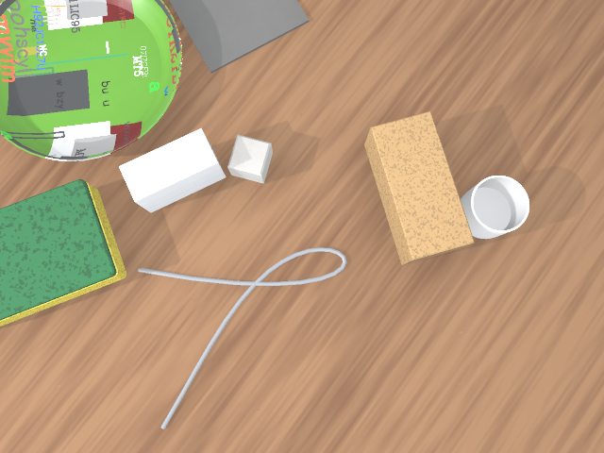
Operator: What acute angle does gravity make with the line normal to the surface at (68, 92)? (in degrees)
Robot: 0 deg
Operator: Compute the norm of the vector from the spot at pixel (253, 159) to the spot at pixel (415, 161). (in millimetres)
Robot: 114 mm
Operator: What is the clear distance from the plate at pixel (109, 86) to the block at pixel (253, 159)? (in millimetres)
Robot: 56 mm
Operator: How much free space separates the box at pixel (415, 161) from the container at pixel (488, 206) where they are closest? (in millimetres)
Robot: 7 mm
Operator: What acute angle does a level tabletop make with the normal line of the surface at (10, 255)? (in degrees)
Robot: 90 deg
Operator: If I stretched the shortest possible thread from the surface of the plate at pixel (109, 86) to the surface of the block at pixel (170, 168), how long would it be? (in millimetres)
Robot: 18 mm
